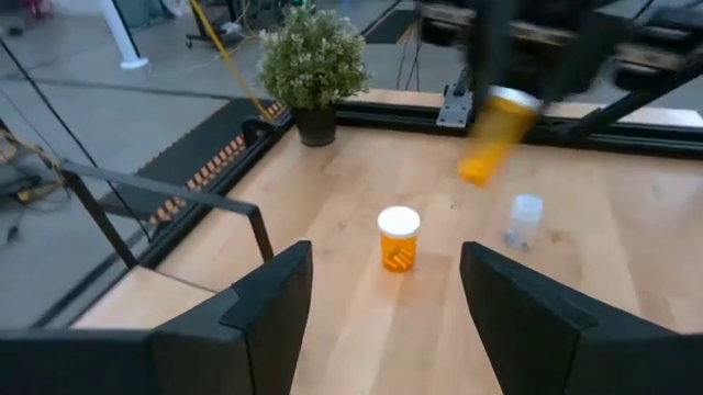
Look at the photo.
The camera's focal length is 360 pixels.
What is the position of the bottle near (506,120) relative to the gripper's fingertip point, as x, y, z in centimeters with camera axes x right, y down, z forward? (8.3, -6.9, 10.8)
